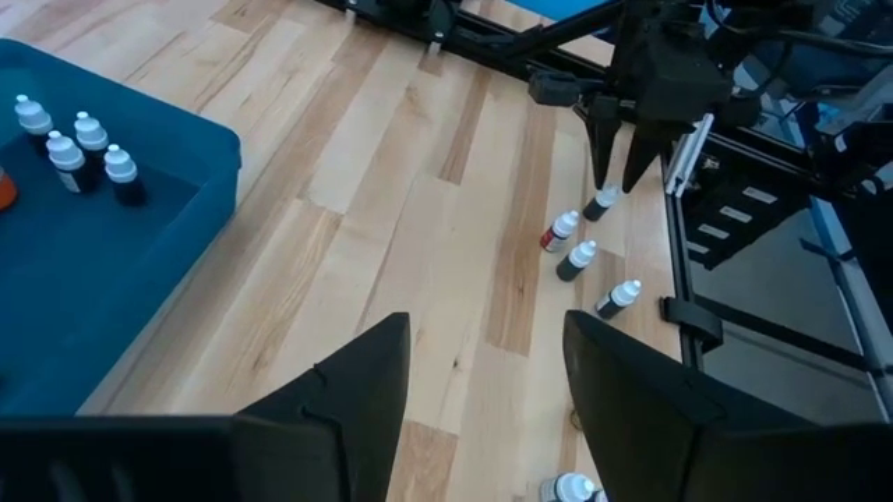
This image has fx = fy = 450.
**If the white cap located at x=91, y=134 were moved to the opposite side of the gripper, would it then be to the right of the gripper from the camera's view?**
Yes

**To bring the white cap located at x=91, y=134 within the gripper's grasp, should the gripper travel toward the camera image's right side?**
No

